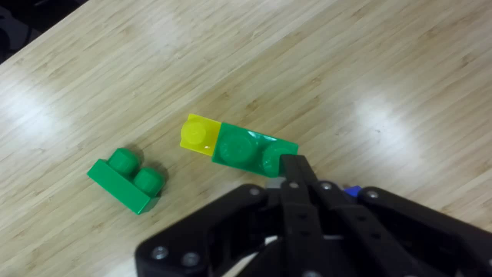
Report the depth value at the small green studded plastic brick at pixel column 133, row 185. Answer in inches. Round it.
10 inches
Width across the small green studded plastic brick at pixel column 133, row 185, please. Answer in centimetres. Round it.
4 centimetres
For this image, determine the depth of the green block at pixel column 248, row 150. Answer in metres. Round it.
0.21 metres
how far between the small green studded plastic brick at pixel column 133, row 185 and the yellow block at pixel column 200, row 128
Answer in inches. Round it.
3 inches
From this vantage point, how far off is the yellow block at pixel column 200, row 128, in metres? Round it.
0.23 metres
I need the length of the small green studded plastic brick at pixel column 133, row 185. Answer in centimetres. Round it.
6 centimetres
